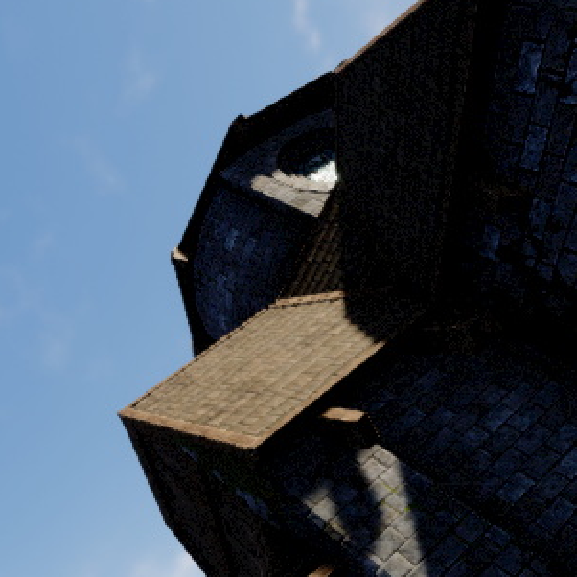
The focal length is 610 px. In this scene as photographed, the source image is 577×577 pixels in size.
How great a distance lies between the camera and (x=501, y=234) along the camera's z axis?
20.8 feet

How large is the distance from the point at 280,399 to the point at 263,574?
1723 mm

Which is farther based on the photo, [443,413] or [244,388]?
[244,388]

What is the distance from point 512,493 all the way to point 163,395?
4.63 metres

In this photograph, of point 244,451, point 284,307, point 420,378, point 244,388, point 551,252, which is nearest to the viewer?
point 244,451

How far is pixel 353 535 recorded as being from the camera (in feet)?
16.1

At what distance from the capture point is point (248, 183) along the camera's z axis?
1133cm

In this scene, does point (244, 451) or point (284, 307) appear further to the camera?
point (284, 307)

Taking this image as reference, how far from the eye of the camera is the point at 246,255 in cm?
1121

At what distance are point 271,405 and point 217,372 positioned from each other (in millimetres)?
2078

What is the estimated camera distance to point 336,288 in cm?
884

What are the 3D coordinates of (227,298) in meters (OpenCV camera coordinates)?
(-1.17, 0.22, 11.71)

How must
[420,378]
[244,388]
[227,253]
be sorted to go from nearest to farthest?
[420,378] → [244,388] → [227,253]

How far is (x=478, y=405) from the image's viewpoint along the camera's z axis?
620cm

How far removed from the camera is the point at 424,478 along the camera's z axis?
5.35 m

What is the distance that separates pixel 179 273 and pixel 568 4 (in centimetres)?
805

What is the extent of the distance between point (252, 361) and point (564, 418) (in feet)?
11.6

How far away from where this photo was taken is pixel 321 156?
489 inches

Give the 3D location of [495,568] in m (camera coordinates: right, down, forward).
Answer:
(1.59, 2.15, 4.66)

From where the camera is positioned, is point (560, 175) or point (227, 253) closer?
point (560, 175)

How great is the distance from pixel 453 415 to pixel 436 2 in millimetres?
3486

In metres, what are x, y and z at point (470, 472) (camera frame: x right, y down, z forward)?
(1.63, 1.67, 5.60)

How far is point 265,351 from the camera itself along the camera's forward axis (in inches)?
312
